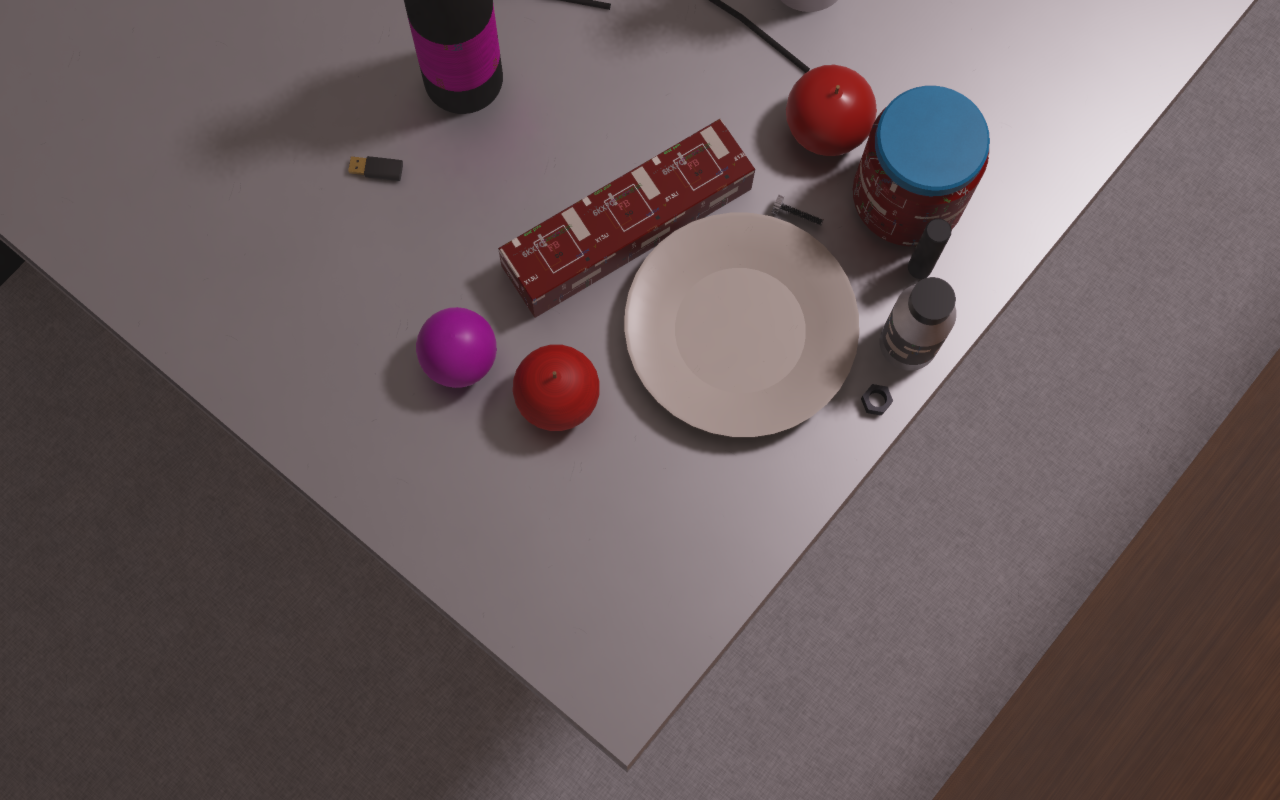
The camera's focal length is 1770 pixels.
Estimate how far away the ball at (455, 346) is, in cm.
123.9
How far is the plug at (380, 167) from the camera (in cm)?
136.2
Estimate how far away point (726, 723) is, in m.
2.111
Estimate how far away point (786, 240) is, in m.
1.289
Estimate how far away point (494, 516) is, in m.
1.251
